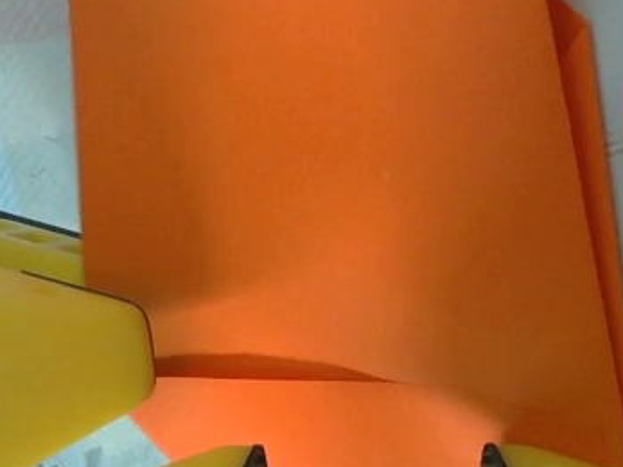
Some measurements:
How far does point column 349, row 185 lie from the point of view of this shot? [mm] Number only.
97
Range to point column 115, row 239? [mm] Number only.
142
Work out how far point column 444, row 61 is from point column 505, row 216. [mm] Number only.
19
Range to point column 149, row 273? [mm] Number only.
135
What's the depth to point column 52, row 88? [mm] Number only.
219
